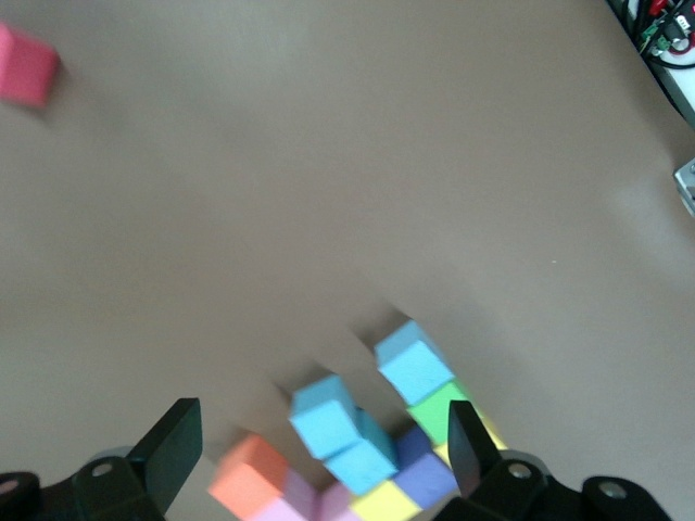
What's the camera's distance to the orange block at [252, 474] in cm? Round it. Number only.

50

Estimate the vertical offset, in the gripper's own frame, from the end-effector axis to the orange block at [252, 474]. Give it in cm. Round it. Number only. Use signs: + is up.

-22

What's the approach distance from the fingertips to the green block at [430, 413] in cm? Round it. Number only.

30

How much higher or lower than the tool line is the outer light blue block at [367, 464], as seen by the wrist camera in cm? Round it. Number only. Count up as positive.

-20

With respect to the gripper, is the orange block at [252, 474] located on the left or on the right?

left

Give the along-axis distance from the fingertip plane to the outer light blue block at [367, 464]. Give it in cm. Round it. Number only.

32

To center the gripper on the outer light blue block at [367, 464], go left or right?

right

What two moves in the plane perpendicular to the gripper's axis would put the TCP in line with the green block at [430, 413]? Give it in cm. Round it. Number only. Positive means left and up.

-10, -13

